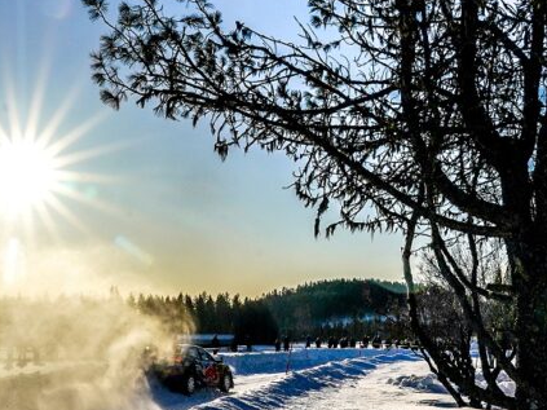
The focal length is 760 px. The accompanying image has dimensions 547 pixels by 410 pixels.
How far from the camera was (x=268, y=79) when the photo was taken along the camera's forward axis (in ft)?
14.5

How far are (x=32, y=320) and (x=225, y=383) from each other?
158ft

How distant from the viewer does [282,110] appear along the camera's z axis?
14.2 ft

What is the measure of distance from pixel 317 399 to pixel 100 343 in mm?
25153

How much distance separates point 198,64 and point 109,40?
557mm

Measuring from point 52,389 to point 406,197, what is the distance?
19916 millimetres

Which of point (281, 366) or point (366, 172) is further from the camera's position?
point (281, 366)

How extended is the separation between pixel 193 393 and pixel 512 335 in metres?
19.1

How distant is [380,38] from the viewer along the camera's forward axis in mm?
4228

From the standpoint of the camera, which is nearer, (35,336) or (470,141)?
(470,141)

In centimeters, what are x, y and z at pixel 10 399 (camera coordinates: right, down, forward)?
(-682, 505, 2009)

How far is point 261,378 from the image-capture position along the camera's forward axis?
34.1 m

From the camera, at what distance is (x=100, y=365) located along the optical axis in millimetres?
33217

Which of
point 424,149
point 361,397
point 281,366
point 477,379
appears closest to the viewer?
point 424,149

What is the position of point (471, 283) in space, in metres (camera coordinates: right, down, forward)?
(1.25, 0.50, 4.75)

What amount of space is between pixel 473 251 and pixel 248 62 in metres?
1.90

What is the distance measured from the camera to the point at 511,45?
4.00m

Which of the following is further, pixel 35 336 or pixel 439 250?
pixel 35 336

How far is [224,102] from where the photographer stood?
14.4ft

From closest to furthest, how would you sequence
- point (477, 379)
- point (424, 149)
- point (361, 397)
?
point (424, 149) → point (361, 397) → point (477, 379)

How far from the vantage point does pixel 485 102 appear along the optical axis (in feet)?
13.9

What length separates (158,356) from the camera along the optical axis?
22.9 meters

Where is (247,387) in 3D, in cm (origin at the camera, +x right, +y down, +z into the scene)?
(-91, 646, 2700)
